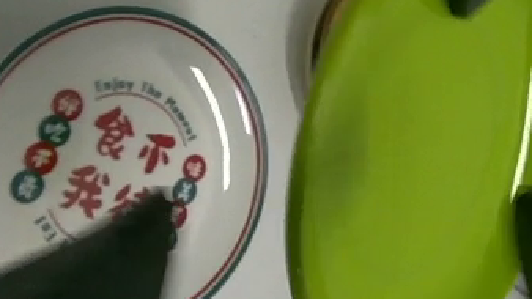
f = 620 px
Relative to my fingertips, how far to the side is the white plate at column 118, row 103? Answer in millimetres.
left 120 millimetres
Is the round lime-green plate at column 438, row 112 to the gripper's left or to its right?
right
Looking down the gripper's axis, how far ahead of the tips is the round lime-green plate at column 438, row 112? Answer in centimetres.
5.1 centimetres
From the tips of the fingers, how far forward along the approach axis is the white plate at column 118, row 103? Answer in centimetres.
13.8 centimetres
